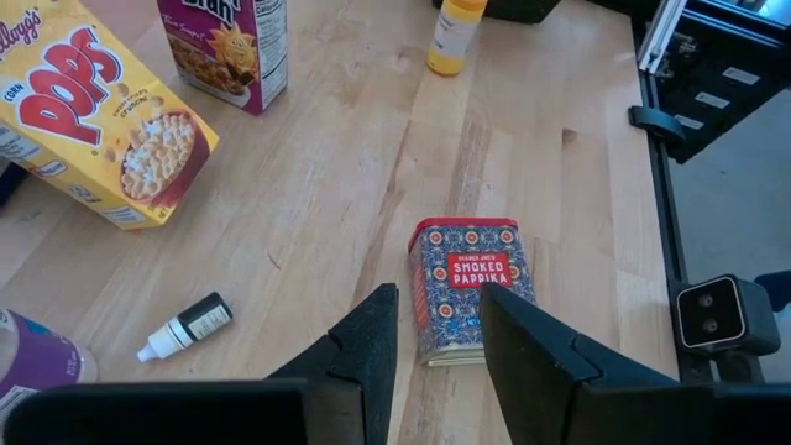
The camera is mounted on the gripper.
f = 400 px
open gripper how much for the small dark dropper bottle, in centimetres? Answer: 1.7 cm
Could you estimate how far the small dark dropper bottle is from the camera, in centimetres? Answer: 21.2 cm
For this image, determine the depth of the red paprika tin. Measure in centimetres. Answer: 22.8 cm
